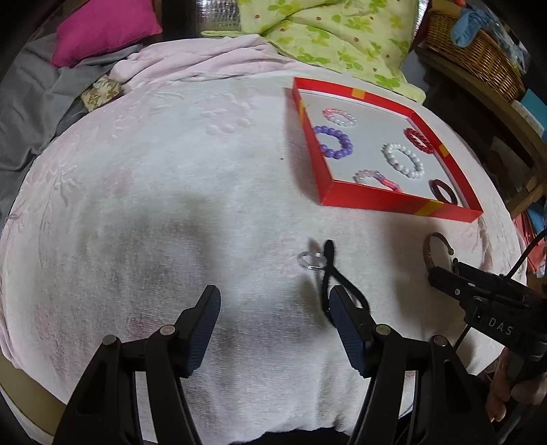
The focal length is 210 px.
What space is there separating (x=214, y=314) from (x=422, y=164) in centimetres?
33.0

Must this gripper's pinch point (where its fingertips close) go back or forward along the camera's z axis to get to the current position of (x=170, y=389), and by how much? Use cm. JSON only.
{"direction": "back", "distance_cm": 8.6}

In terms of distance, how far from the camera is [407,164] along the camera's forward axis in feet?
0.76

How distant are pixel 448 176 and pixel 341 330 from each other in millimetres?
339

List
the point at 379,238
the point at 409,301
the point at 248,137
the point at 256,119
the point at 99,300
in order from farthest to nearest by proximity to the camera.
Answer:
the point at 256,119 → the point at 248,137 → the point at 379,238 → the point at 409,301 → the point at 99,300

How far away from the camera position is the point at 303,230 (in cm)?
16.7

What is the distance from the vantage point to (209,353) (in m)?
0.12

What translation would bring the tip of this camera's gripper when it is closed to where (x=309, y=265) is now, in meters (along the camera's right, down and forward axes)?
(0.027, -0.012, 0.022)

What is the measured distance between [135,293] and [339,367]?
0.15 m

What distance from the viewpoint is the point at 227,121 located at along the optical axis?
0.763ft

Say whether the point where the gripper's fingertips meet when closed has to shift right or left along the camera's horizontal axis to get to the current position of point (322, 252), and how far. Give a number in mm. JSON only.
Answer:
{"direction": "right", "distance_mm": 38}

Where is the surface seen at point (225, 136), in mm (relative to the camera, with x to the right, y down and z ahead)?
(-55, -113, 217)

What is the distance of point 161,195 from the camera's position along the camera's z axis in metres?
0.17

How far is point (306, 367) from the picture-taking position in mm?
119

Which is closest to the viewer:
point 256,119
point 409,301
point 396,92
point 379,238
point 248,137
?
point 409,301

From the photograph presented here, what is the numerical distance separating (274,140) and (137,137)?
0.18m

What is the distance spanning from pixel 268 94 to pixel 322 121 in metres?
0.11

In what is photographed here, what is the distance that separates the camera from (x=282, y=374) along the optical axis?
116 mm

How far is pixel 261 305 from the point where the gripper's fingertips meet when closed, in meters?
0.01

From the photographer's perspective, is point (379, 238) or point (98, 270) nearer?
point (98, 270)

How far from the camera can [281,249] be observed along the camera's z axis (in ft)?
0.51

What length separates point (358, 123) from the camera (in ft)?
0.87

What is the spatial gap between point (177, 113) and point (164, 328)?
0.28 m

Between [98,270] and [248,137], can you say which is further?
[248,137]

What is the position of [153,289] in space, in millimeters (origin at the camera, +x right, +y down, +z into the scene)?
(-86, 39, 130)

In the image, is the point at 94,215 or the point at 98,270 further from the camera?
the point at 94,215

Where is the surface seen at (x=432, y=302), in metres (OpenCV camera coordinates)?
(0.149, 0.062, 0.147)
